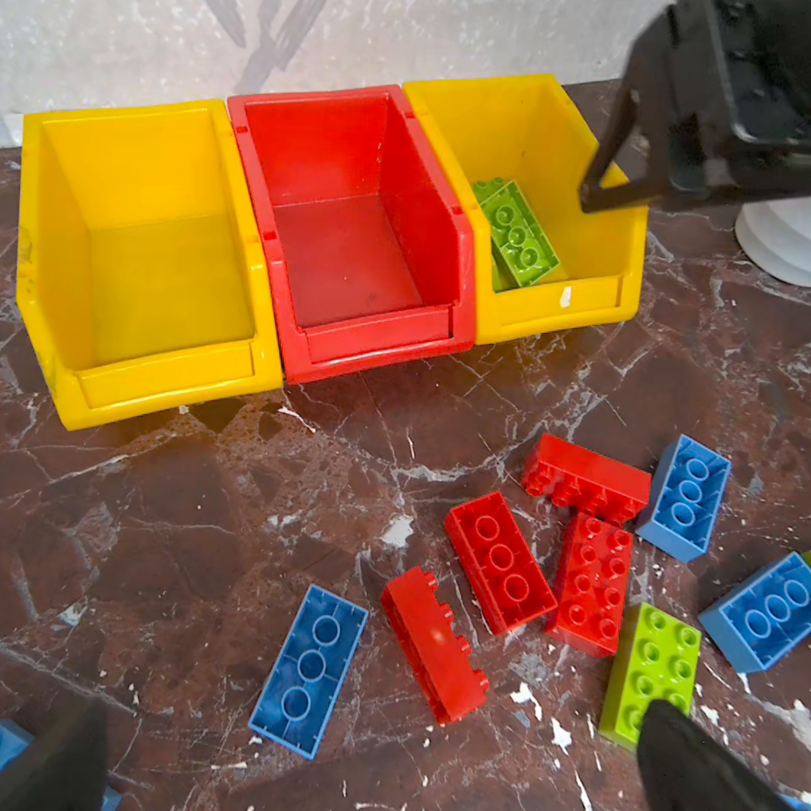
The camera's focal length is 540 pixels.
Estimate the blue lego at pixel (291, 712)'s real width, not how big it looks in the image. I need it in cm. 3.2
Estimate the yellow bin at pixel (143, 270)'s real width, not how big it looks in the image. I need it in cm. 12.1
The yellow bin at pixel (143, 270) — real length? I need it in cm. 18.2
